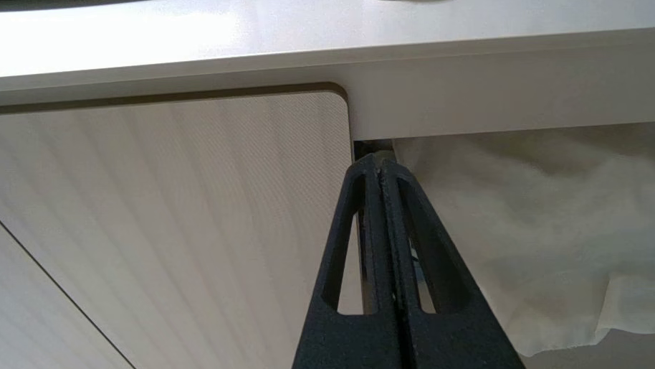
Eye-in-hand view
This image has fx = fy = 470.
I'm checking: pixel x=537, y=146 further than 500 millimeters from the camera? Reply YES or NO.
YES.
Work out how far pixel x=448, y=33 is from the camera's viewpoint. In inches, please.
15.5 inches or so.
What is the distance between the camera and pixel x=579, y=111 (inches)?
17.1 inches from the camera.
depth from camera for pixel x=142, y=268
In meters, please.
I'd estimate 0.597 meters.
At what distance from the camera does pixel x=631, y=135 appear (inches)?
Close to 26.6 inches.
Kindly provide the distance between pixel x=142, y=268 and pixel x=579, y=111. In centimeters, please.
About 53.1 centimeters apart.
